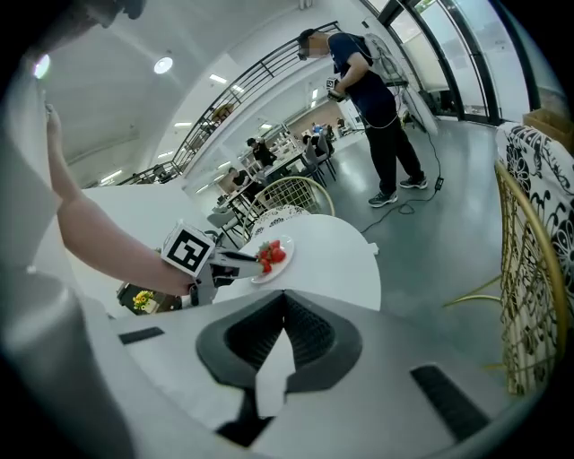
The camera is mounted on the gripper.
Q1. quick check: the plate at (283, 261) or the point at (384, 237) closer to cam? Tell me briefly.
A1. The plate at (283, 261), by the look of it.

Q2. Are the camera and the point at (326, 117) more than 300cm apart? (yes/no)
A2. yes

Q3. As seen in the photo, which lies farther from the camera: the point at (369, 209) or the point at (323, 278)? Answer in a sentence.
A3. The point at (369, 209) is more distant.

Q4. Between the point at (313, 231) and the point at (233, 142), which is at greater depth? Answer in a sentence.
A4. The point at (233, 142) is the more distant one.

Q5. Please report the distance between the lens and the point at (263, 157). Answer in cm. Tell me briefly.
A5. 277.0cm, roughly.

